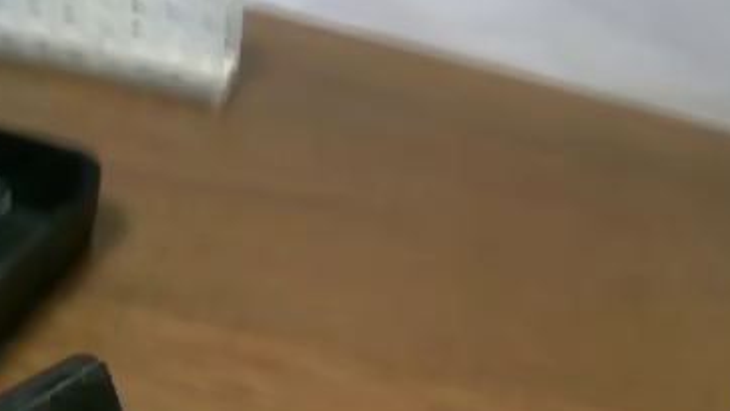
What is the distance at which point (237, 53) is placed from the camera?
46.5 cm

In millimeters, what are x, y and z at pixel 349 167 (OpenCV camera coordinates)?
(-8, -24, 406)

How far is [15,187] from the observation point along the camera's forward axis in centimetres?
34.1

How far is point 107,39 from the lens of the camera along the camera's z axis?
456mm

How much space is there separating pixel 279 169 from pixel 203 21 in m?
0.122

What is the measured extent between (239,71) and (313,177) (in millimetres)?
127

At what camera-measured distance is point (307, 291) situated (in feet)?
1.056

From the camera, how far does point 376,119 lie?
456 mm

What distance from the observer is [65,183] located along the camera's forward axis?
1.100ft

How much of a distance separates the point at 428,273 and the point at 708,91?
412 mm

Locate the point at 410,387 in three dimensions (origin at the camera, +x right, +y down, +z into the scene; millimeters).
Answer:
(20, 80, 287)

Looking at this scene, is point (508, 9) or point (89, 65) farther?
point (508, 9)

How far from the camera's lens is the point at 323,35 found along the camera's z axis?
544mm

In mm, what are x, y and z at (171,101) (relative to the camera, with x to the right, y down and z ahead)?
(-121, -66, 430)

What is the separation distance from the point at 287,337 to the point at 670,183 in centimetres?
31.2

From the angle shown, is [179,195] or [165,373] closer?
[165,373]

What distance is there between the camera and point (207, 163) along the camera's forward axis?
1.267ft

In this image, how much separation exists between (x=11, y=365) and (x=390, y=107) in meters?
0.287

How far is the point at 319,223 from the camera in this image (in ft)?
1.185

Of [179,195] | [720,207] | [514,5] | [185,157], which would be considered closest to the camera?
[179,195]

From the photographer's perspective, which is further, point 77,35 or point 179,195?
point 77,35

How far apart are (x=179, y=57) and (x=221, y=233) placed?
16.8cm

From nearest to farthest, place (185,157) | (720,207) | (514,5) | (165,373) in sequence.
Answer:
(165,373) < (185,157) < (720,207) < (514,5)
